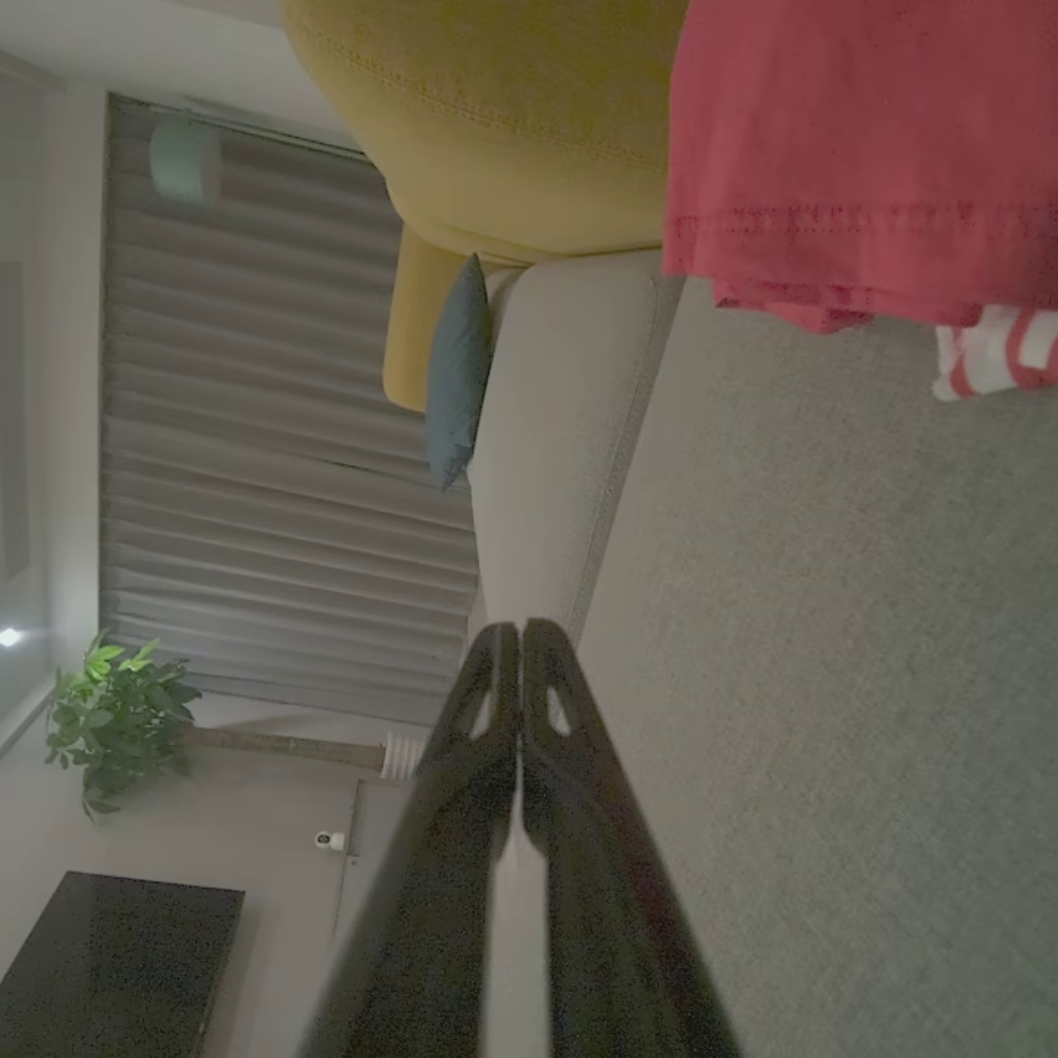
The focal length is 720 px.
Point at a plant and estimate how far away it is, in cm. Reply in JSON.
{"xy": [118, 703], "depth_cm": 340.5}
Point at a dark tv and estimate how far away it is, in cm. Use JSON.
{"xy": [110, 979], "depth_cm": 254.0}
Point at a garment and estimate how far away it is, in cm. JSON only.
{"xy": [914, 141], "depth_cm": 14.3}
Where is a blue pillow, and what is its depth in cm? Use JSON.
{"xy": [463, 332], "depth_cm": 173.7}
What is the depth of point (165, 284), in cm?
347.0
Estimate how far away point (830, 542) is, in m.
0.216
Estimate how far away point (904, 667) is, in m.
0.181
